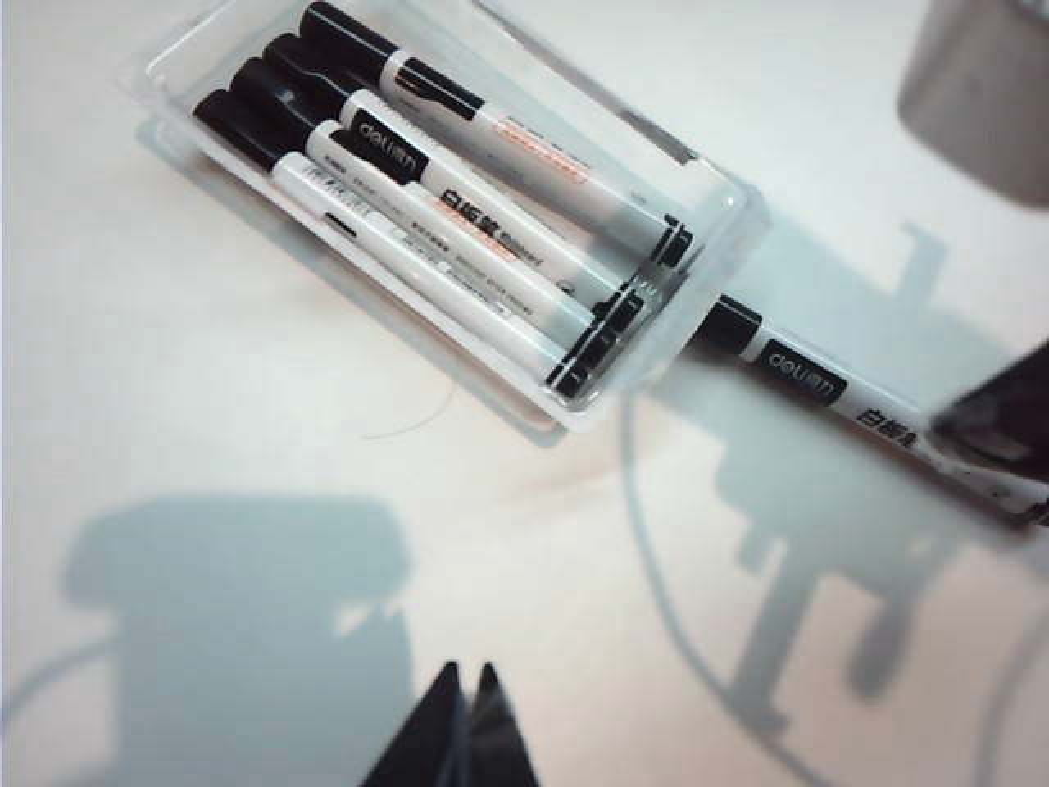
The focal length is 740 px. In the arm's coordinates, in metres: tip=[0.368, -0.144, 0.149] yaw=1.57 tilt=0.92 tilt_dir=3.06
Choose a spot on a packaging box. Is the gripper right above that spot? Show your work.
Packaging box: at (723, 192)
Where the gripper would land: (450, 705)
Gap right in the picture: about 0.083 m
Gap up in the picture: about 0.168 m
Picture right, in the arm's axes = (cos(yaw), sin(yaw)) = (cos(1.57), sin(1.57)) = (0.001, 1.000)
Picture up, in the arm's axes = (-sin(yaw), cos(yaw)) = (-1.000, 0.001)
Move = gap right * picture right + gap up * picture up = 0.083 * (0.001, 1.000) + 0.168 * (-1.000, 0.001) = (-0.168, 0.083) m
New position = tip + move = (0.368, -0.144) + (-0.168, 0.083) = (0.200, -0.061) m
Distance to move = sqrt((-0.168)^2 + 0.083^2) = 0.187 m
Lined up (within 0.02 m)? 0.187 >= 0.02, so no
